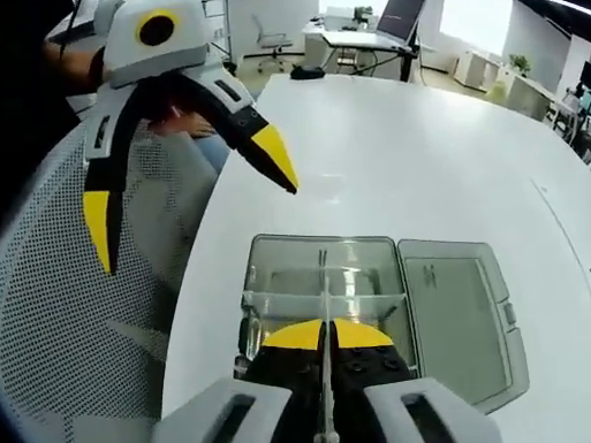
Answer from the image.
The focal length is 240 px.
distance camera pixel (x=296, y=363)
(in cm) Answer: It's roughly 7.3 cm from the lens.
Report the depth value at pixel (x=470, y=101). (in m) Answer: The camera is 0.563 m from pixel (x=470, y=101).
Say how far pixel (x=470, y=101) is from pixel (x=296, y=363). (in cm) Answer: Approximately 86.3 cm.
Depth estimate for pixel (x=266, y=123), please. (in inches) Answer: It's about 6.1 in away.
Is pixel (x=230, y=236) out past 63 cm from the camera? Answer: no
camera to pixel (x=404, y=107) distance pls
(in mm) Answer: I'd estimate 476 mm.
